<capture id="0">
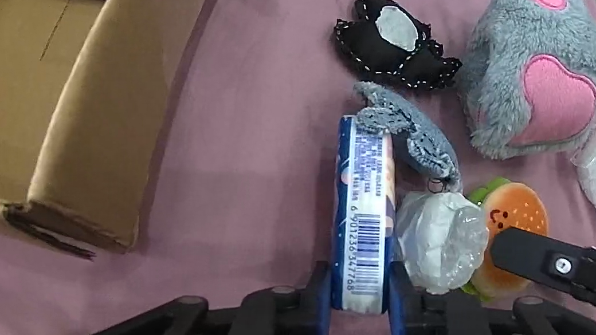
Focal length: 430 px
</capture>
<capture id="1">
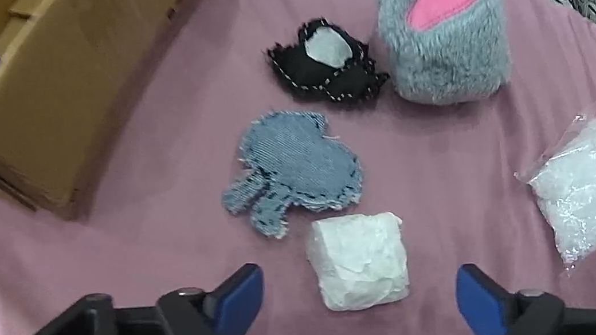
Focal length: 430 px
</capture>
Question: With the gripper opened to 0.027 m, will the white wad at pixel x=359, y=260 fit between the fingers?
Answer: nope

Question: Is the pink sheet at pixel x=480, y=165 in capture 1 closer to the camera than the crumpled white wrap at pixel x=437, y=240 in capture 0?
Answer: nope

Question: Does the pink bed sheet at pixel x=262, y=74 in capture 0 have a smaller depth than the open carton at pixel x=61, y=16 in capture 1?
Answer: nope

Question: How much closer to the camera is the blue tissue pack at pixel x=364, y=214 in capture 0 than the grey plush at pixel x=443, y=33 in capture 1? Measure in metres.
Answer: 0.051 m

